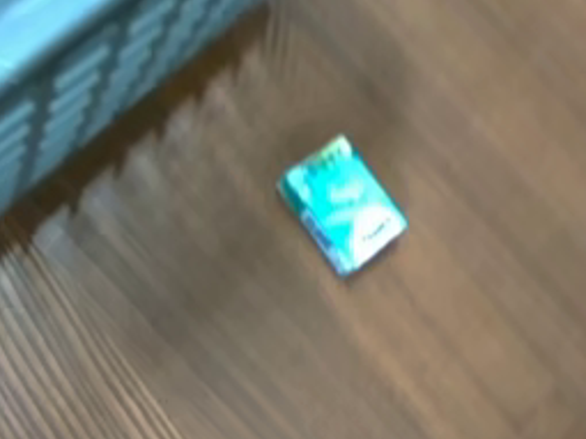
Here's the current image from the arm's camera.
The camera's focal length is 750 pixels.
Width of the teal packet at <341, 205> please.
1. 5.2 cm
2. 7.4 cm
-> 2. 7.4 cm
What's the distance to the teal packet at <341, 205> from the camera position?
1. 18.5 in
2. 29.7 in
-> 1. 18.5 in
